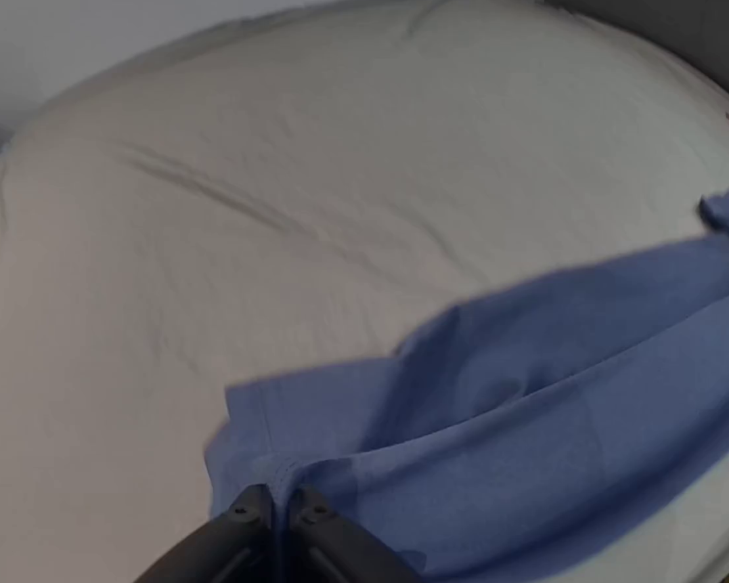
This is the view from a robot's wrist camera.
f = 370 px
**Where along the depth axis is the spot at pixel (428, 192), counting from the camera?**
The spot at pixel (428, 192) has a depth from the camera of 326 millimetres.

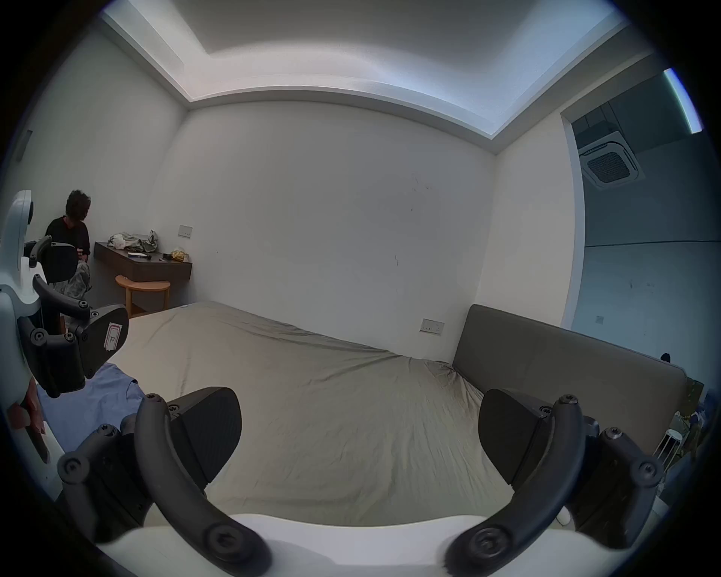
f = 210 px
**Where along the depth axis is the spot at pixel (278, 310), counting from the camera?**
The spot at pixel (278, 310) has a depth from the camera of 1482 millimetres.

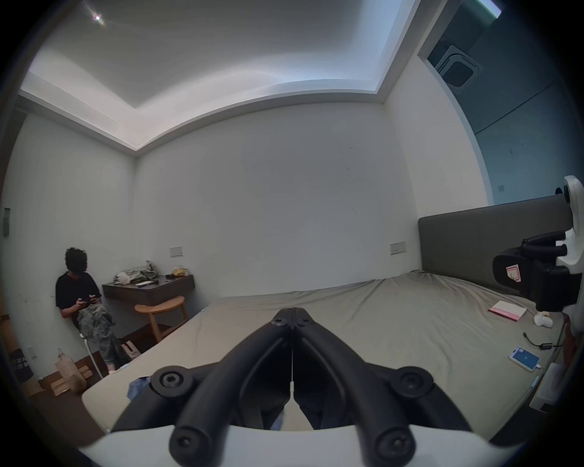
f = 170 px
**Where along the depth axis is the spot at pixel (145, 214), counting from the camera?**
The spot at pixel (145, 214) has a depth from the camera of 1594 millimetres.

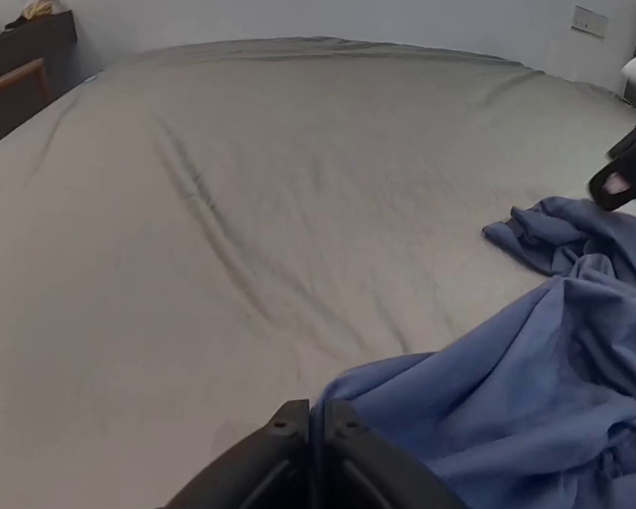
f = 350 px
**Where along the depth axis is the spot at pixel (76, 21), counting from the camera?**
The spot at pixel (76, 21) has a depth from the camera of 975 millimetres.

